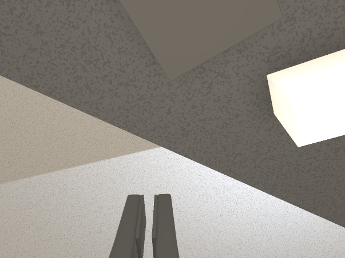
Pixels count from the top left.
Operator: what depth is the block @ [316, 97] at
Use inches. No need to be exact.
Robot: Roughly 9 inches from the viewpoint.
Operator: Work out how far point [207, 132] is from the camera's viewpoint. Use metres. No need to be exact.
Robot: Estimated at 0.34 metres.
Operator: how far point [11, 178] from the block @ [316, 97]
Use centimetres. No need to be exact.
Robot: I'd say 157 centimetres.
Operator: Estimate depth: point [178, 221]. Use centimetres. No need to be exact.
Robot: The camera is 152 centimetres from point [178, 221].
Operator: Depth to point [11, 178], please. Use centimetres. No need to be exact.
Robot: Maybe 136 centimetres.
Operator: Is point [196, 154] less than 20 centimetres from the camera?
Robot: nope
